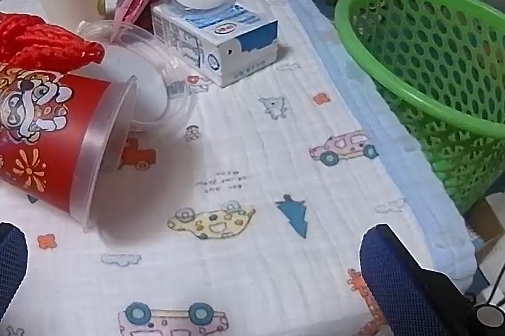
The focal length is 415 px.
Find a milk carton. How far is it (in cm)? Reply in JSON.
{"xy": [224, 41], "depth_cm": 31.0}
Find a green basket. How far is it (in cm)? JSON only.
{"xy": [452, 81], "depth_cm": 47.4}
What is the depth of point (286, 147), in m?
0.276
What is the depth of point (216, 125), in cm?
30.0
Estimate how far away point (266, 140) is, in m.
0.283
